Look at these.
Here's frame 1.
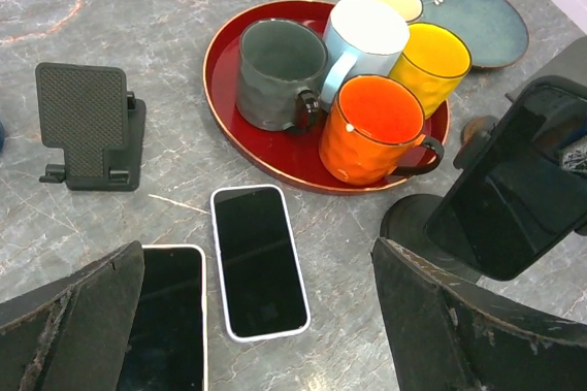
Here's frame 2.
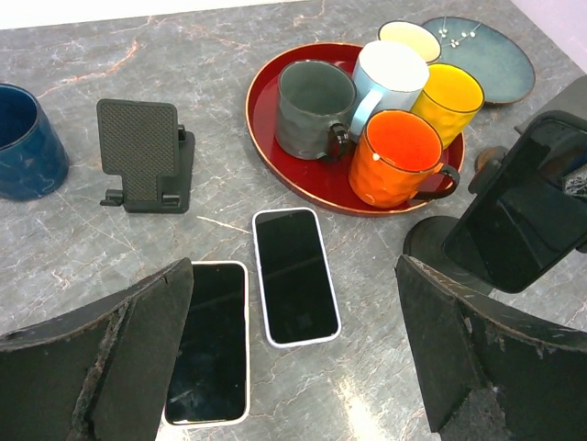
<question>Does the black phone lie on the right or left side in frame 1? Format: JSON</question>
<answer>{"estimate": "right"}</answer>
